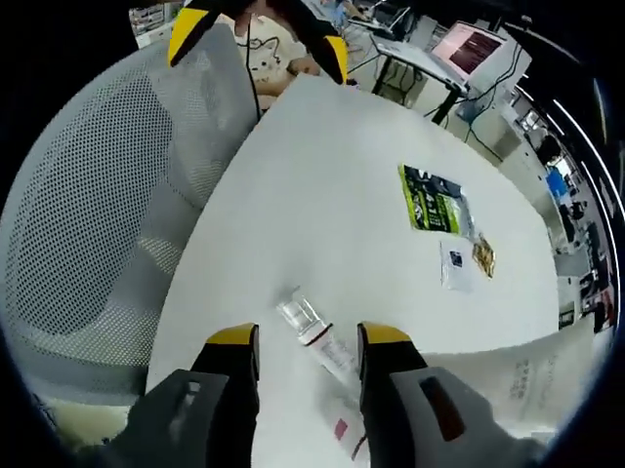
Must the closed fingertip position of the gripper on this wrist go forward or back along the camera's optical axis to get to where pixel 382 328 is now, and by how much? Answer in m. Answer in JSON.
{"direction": "back", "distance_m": 0.033}

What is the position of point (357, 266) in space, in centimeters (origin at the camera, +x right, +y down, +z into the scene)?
(4.9, 3.3, 20.5)

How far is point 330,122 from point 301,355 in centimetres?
32.6

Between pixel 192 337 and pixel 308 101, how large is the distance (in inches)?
15.42

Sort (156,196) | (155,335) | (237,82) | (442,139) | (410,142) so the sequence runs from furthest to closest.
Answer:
(442,139)
(410,142)
(237,82)
(156,196)
(155,335)

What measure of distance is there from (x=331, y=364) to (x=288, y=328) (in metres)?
0.05

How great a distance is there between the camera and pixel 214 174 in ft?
0.76

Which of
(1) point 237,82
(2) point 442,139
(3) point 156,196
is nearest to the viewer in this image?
(3) point 156,196

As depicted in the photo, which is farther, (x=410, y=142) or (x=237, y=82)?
(x=410, y=142)

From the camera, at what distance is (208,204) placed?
0.20m

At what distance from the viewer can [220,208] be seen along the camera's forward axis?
20.3 cm

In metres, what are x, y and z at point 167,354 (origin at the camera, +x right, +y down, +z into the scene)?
(-0.130, 0.110, 0.132)

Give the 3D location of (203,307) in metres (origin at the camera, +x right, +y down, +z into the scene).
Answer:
(-0.095, 0.065, 0.160)

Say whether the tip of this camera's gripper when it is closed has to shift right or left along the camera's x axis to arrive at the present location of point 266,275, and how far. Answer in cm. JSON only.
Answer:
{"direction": "left", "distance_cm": 5.1}

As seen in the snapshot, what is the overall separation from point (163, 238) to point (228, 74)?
0.735 ft

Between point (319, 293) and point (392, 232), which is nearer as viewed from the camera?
point (319, 293)

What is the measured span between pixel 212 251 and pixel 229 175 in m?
0.09

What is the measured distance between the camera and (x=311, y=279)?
191 millimetres

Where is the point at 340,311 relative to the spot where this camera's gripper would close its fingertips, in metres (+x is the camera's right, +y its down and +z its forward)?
(0.017, 0.017, 0.055)

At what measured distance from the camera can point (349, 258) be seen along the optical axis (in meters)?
0.21

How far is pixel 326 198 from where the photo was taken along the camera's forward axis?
233 millimetres

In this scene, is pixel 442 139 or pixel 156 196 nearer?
pixel 156 196

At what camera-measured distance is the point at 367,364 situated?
71 mm

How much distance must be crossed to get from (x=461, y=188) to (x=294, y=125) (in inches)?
12.64

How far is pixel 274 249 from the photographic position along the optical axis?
0.20m

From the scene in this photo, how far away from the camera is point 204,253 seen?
0.18 m

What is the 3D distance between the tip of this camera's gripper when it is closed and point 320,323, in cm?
5.2
